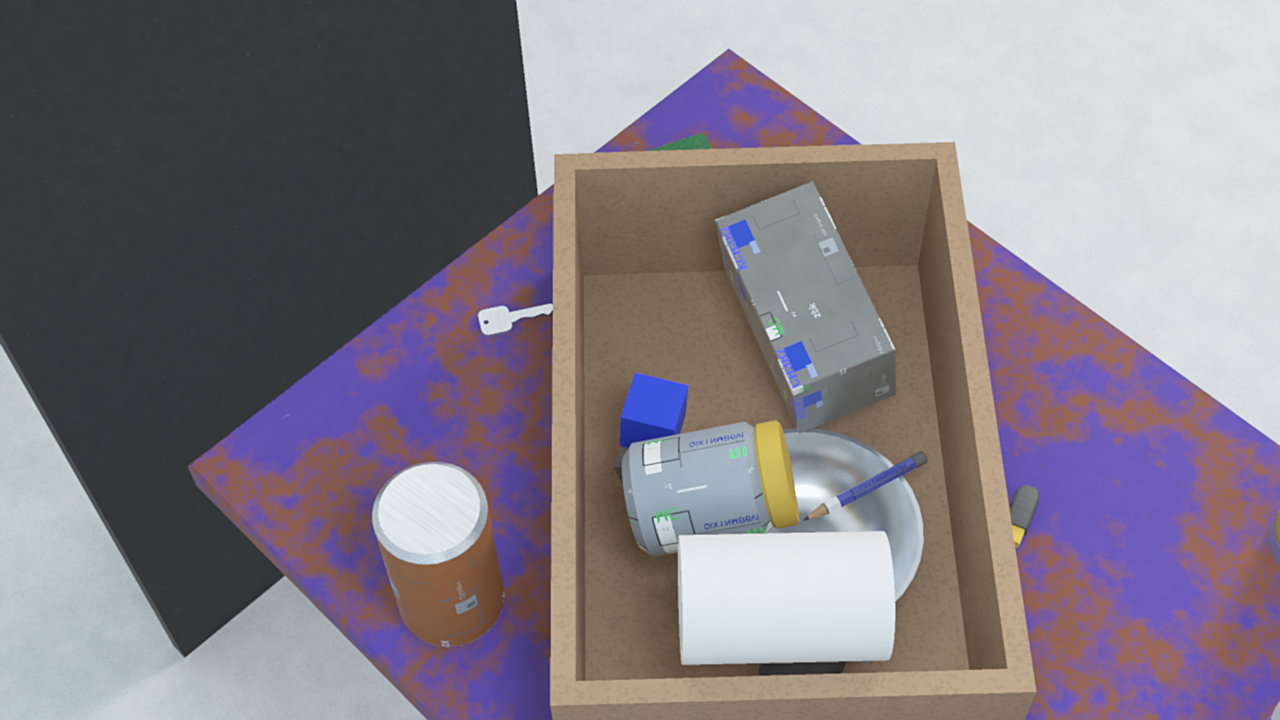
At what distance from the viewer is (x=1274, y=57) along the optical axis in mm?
2338

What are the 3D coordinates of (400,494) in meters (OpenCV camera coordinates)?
(-0.137, 0.077, 1.053)

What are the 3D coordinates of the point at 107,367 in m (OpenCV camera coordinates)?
(-0.444, 0.006, 1.530)

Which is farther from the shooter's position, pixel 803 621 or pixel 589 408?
pixel 589 408

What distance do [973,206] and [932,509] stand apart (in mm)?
1105

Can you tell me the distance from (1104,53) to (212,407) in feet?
4.17

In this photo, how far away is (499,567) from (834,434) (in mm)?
227

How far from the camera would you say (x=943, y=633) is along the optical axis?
1127 millimetres

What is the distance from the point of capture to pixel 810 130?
1.35m

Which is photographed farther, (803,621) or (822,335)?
(822,335)

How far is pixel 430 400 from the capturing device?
1231 millimetres

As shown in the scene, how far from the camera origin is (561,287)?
1.13 m

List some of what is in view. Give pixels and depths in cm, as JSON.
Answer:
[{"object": "pencil", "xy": [869, 485], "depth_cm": 113.3}, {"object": "jar", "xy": [709, 485], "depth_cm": 105.0}]

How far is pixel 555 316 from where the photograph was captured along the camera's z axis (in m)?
1.12

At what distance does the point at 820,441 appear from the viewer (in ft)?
3.82

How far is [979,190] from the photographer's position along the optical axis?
7.326 ft

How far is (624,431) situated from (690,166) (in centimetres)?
18.4

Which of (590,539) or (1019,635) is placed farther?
(590,539)
